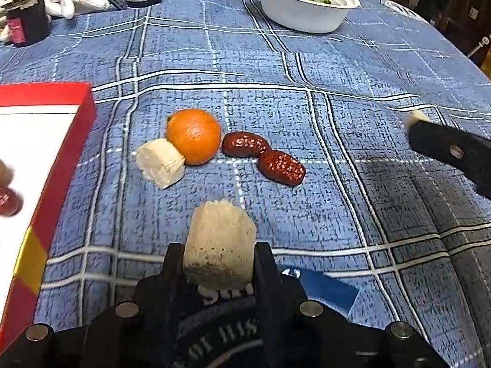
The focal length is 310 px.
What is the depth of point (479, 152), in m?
0.093
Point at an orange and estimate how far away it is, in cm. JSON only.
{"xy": [192, 130], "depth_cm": 17.4}
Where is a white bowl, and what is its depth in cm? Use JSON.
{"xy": [297, 14], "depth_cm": 32.9}
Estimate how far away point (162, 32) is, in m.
0.316
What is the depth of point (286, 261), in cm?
14.7
